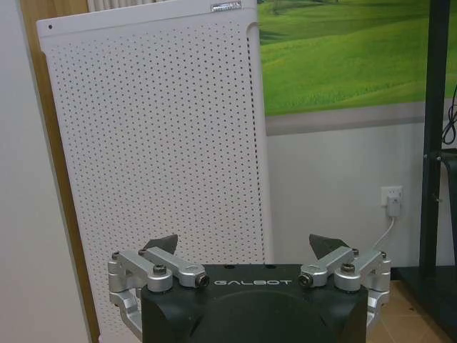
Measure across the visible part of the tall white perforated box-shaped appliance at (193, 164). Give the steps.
True size: about 53.4 cm
Opposite edges: (71, 183), (265, 154)
Apparent size = sqrt((265 - 71)^2 + (183 - 154)^2) = 196 px
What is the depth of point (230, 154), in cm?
70.3
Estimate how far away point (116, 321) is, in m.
0.843
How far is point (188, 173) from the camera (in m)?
0.726
